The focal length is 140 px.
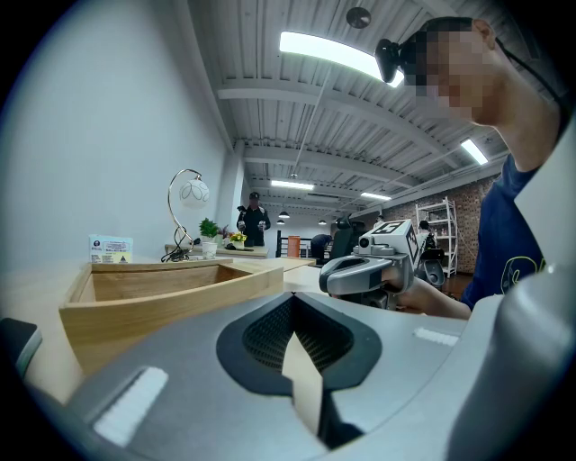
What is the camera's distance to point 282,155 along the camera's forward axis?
2.585 metres

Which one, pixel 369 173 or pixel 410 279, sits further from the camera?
pixel 369 173

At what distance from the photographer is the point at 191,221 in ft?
4.815

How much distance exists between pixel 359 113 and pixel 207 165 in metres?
2.255

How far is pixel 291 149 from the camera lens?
102.21 inches

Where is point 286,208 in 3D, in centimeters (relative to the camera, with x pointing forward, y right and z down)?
(499.6, -9.5, -79.5)

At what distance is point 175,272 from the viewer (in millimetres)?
222

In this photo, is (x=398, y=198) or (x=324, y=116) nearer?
(x=324, y=116)

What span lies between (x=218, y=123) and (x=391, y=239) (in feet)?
8.145

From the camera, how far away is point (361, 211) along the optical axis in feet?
15.726

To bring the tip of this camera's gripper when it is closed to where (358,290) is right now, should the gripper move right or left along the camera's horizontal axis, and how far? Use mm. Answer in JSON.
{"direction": "right", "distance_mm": 65}

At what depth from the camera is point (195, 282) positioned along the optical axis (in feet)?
0.843

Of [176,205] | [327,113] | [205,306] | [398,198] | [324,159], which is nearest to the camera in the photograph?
[205,306]

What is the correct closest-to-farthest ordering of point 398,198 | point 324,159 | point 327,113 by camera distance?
point 327,113 → point 324,159 → point 398,198

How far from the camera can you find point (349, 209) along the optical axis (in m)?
4.924

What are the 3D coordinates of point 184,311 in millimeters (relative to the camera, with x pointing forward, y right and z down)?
(104, -103, 81)

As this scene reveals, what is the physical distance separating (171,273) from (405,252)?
390 millimetres

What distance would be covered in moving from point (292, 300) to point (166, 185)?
1.510 meters

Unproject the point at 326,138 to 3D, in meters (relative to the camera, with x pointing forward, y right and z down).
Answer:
(2.257, 0.704, -1.745)

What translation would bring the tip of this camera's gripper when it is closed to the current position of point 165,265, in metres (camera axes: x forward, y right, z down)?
(0.095, -0.248, 0.015)

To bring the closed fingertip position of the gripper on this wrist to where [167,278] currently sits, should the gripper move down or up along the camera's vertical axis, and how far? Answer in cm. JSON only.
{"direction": "down", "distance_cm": 4.2}

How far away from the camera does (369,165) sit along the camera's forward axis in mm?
2726

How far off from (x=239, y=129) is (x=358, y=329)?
2991 mm

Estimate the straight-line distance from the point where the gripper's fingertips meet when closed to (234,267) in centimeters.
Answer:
24.4

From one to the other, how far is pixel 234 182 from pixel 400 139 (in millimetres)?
3208

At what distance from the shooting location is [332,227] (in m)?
5.402

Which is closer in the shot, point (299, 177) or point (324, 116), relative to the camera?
point (324, 116)
